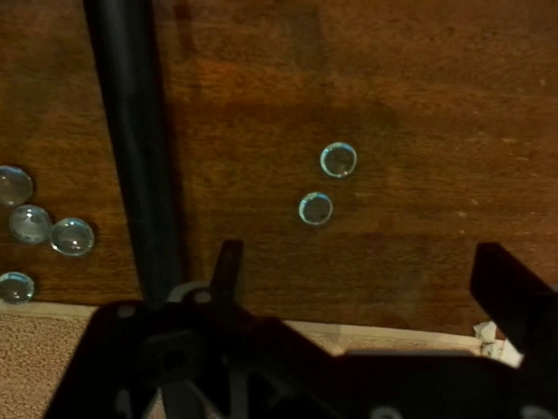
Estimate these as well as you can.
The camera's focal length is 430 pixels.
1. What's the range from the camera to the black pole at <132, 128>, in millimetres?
About 187 mm from the camera.
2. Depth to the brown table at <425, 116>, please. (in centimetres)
22.9 cm from the camera.
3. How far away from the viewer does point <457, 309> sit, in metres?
Depth: 0.294 m.
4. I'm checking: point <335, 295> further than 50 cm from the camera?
nope
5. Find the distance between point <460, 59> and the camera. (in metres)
Roughly 0.219 m from the viewpoint.
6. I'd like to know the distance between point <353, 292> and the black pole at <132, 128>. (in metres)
roughly 0.166 m
